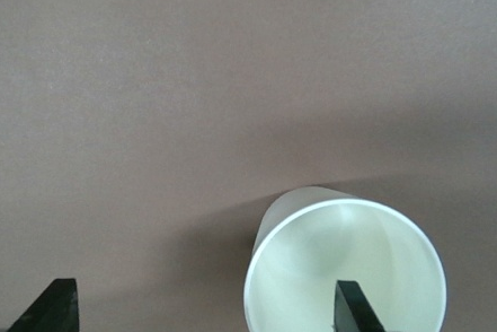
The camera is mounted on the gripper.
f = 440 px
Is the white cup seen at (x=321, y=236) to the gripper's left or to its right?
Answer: right
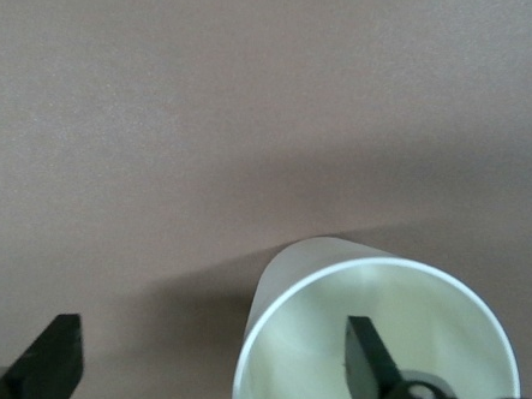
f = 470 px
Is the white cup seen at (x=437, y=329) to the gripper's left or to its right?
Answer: right
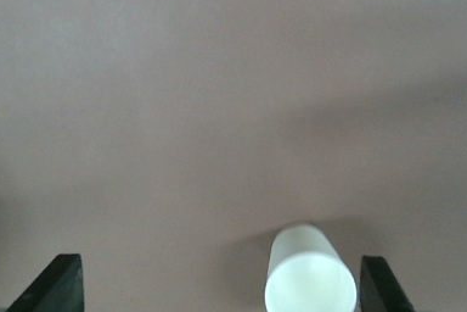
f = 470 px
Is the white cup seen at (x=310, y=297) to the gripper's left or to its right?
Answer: right
